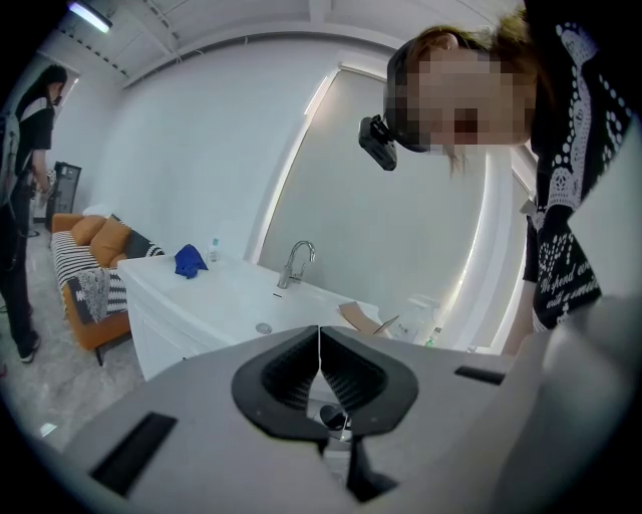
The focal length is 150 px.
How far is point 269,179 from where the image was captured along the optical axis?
0.736 metres

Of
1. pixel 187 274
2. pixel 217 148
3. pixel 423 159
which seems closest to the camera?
pixel 187 274

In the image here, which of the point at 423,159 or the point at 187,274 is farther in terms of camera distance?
the point at 423,159

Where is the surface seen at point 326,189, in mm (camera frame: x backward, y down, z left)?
(-903, -414, -50)

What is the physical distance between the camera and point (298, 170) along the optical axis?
0.896 m

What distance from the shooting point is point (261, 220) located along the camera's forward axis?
83.1cm

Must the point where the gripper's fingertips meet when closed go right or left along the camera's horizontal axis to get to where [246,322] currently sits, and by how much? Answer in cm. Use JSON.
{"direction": "left", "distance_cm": 22.1}

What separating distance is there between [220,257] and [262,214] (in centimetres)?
33.5

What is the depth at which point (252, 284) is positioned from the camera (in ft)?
2.148

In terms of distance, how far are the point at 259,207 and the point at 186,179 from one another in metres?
0.612

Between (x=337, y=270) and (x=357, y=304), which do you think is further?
(x=337, y=270)

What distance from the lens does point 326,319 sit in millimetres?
606

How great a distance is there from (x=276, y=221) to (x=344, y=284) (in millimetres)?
595

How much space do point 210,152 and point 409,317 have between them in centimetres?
130.4

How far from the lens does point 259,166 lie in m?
0.730

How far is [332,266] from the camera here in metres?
0.944

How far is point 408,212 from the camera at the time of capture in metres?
0.907

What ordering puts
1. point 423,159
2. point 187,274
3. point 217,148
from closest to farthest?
1. point 187,274
2. point 217,148
3. point 423,159

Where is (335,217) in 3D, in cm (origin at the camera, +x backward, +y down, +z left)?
(-91.7, -23.5, -10.5)

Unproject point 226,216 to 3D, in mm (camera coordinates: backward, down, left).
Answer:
(-752, -216, 515)

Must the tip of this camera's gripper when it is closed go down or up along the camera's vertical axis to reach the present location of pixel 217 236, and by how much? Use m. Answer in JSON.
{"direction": "up", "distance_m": 0.159}

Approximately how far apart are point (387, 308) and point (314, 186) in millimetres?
961

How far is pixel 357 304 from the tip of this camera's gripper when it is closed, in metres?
0.684

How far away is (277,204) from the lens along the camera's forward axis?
3.002 feet

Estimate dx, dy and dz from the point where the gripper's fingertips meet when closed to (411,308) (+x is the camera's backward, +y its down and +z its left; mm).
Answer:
(-259, 96, -252)

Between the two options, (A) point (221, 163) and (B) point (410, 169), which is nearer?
(A) point (221, 163)

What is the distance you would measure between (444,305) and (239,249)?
153.9 cm
